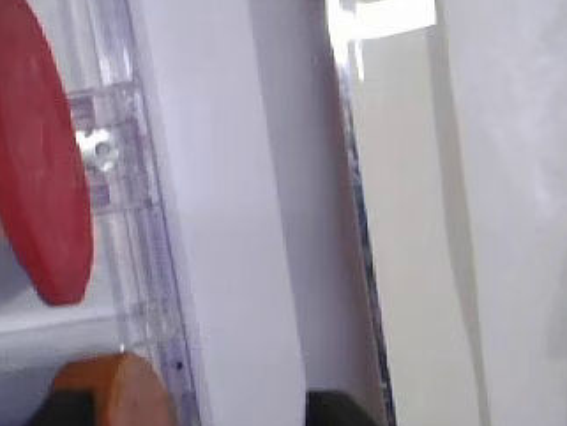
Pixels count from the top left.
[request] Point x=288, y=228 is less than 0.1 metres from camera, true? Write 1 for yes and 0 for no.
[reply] 0
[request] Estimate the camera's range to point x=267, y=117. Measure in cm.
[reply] 26.7 centimetres.
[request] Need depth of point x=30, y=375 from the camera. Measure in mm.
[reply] 273 millimetres.
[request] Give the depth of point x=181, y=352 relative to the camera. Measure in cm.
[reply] 27.1 centimetres.
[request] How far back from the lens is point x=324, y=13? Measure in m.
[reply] 0.264 metres.
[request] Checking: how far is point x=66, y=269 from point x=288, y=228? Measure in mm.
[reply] 80 millimetres.
